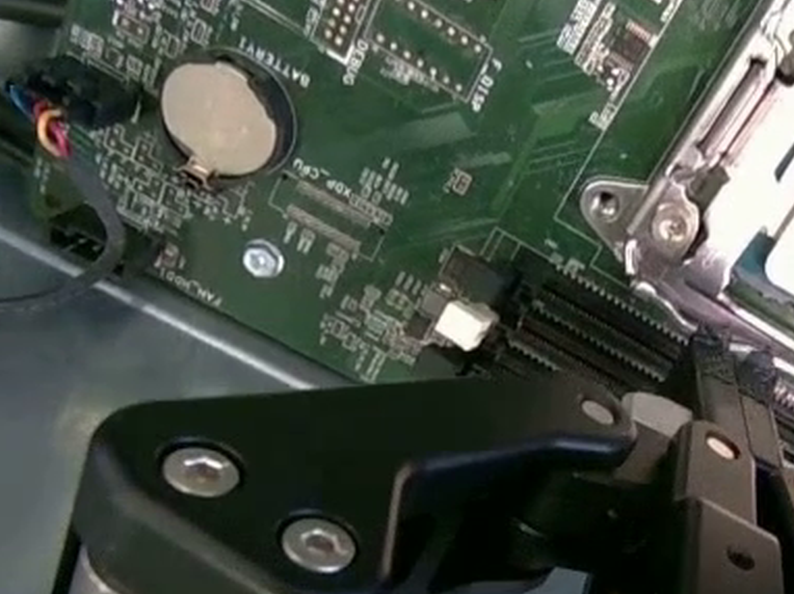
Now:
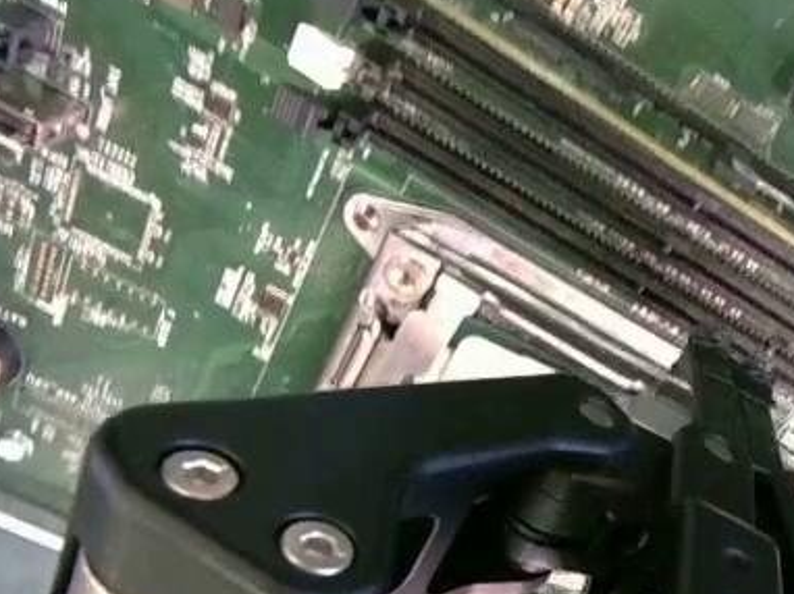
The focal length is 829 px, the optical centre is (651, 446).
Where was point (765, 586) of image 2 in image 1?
on the gripper
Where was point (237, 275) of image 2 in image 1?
[595, 5]
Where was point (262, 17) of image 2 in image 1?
out of view
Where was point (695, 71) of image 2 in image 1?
out of view
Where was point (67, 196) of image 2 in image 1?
out of view
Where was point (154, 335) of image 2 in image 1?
[469, 96]
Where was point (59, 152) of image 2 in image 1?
out of view
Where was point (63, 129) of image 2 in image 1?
out of view
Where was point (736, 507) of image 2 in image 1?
on the gripper
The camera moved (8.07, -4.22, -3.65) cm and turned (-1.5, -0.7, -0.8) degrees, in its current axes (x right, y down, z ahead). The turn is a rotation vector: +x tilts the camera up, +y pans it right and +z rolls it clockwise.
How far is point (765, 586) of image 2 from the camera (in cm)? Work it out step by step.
Same point in image 1: it moves with the camera, so can't triangulate
Depth: about 9.0 cm
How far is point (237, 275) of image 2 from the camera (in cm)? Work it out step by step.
Same point in image 1: (595, 5)
Lens distortion: small
Without the rotation = (595, 5) rotated by (1.5, 0.7, 0.8) degrees = (611, -24)
Shift in x = 611 - 237 = 374 px
Pixels from centre = 611 - 651 = -40 px
Depth = (focal length * move right - pixels from centre * move ahead) / shift = (829 * 8.07 - (-40) * (-3.65)) / 374 = (6690.03 - 146) / 374 = 6544.03 / 374 = 17.5 cm
